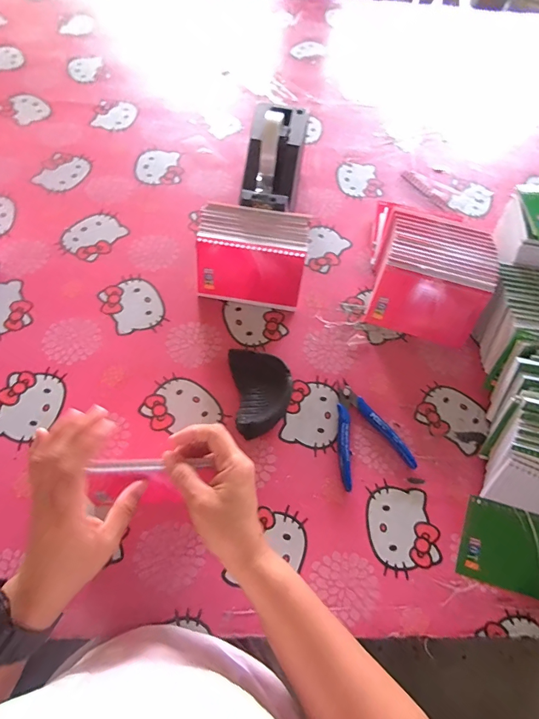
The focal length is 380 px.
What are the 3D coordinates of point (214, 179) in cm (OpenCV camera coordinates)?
(-8.5, -28.2, 60.1)

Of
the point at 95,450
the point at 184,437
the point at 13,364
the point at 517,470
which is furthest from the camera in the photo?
the point at 13,364

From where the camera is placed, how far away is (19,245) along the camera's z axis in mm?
523

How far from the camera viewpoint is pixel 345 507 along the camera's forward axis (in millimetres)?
407

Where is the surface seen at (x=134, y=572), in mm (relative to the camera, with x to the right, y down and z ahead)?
(-131, 206, 371)

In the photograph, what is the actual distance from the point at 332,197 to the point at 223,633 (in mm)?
579

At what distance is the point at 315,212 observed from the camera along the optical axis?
1.908ft

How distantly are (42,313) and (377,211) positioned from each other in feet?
1.592

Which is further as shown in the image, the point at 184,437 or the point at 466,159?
the point at 466,159

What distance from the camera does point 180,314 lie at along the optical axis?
19.35 inches

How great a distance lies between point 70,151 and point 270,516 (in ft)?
2.013

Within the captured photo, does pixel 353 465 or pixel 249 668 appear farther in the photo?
pixel 353 465

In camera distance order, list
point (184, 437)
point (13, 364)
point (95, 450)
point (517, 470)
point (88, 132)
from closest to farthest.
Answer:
1. point (95, 450)
2. point (184, 437)
3. point (517, 470)
4. point (13, 364)
5. point (88, 132)

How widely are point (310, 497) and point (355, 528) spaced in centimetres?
5.4

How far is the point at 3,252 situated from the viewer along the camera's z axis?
51.3cm

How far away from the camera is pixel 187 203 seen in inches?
22.60

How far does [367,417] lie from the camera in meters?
0.445

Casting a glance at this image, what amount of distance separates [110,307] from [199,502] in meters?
0.299

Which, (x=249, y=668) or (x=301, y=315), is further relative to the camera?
(x=301, y=315)

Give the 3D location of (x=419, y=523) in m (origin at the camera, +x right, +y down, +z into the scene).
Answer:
(0.159, 0.173, 0.406)

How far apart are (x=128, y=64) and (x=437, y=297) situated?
707mm

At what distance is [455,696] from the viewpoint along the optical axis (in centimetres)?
105.9

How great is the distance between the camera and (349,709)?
285 millimetres
